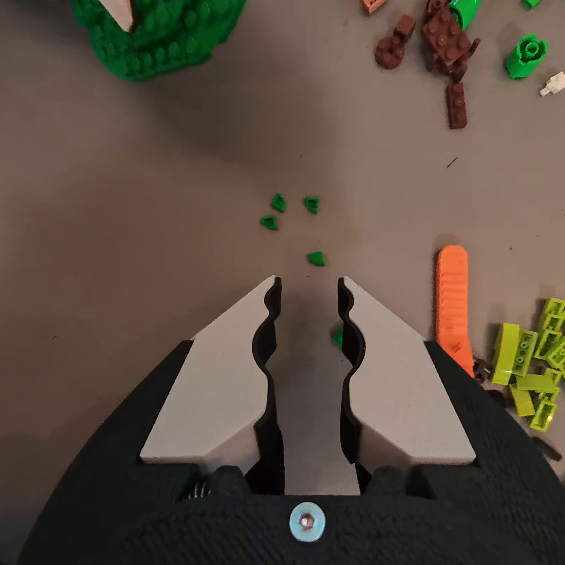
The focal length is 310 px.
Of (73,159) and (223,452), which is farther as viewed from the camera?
(73,159)

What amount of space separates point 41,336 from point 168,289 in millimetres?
78

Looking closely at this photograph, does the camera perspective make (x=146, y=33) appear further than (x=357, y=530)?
Yes

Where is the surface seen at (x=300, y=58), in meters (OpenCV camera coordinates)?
(0.012, -0.128, 0.190)

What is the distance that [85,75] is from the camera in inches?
8.09

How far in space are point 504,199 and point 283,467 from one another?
0.19 m

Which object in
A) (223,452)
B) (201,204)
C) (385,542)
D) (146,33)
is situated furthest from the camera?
(201,204)

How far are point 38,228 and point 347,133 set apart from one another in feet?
0.62

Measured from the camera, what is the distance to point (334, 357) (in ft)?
0.55

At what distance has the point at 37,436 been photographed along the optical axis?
0.602 ft

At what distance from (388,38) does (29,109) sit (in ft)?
0.70

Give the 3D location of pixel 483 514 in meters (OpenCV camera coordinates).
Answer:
(0.035, 0.041, 0.048)

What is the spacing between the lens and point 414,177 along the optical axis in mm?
174

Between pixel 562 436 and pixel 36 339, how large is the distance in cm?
29.8

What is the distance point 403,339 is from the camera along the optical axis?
91mm

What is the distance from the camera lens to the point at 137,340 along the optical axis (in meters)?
0.18

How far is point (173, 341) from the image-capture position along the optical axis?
0.18m

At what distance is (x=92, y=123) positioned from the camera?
201 mm

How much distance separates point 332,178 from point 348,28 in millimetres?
88

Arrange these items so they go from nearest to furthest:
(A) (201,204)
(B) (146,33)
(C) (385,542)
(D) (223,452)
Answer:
1. (C) (385,542)
2. (D) (223,452)
3. (B) (146,33)
4. (A) (201,204)

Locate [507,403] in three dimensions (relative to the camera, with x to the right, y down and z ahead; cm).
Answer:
(12.2, 6.5, 15.1)

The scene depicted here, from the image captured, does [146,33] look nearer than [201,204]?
Yes

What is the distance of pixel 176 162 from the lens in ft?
0.63
